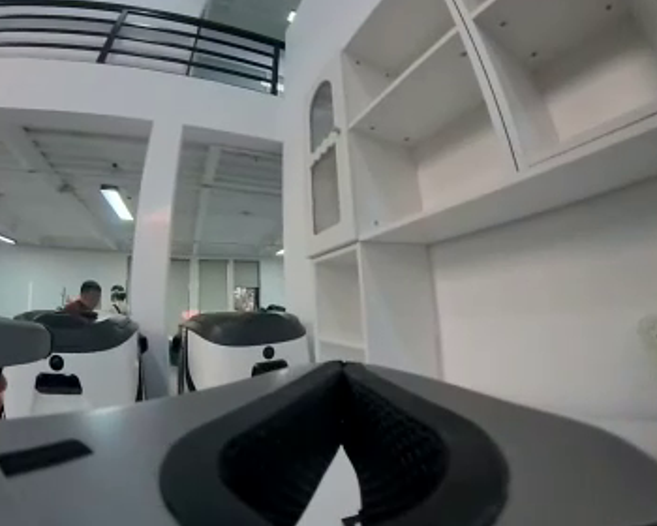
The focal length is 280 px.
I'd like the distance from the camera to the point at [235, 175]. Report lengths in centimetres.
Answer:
292.5 cm
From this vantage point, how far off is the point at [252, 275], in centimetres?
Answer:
604.8 cm
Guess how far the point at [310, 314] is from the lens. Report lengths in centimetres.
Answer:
151.4 cm
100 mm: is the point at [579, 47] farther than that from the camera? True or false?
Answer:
True
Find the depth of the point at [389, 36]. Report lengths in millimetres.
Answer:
701 mm
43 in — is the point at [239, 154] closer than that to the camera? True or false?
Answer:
False
